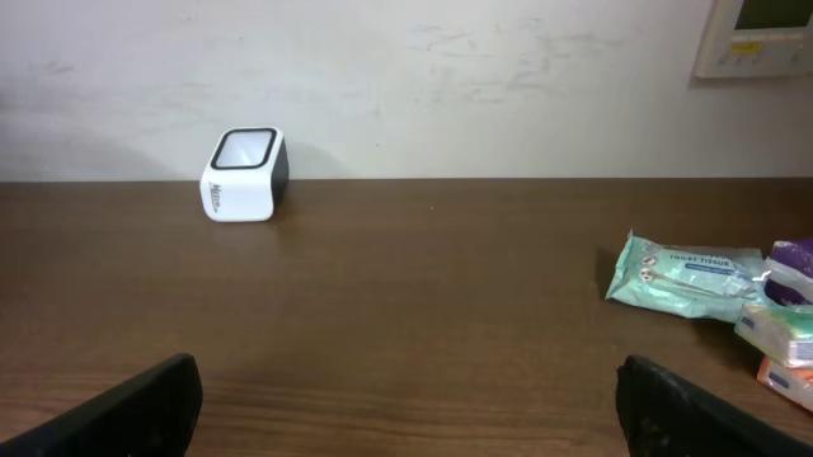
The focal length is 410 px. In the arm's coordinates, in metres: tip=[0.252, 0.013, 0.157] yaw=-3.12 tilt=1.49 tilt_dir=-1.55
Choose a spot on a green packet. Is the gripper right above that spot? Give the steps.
Green packet: pixel (684, 281)
Where the gripper would land: below the picture
Gap right in the picture ≈ 0.226 m
Gap up in the picture ≈ 0.208 m
Picture right, in the arm's axes = (cos(yaw), sin(yaw)) = (cos(-3.12), sin(-3.12)) = (-1.000, -0.022)
Picture up, in the arm's axes = (-sin(yaw), cos(yaw)) = (0.022, -1.000)
Move = gap right × picture right + gap up × picture up = 0.226 × (-1.000, -0.022) + 0.208 × (0.022, -1.000) = (-0.221, -0.213) m
Goal = tip + move = (0.252, 0.013) + (-0.221, -0.213) = (0.031, -0.200) m
Distance to move = √((-0.221)² + (-0.213)²) = 0.307 m
Lined up (within 0.02 m)? 0.307 ≥ 0.02, so no
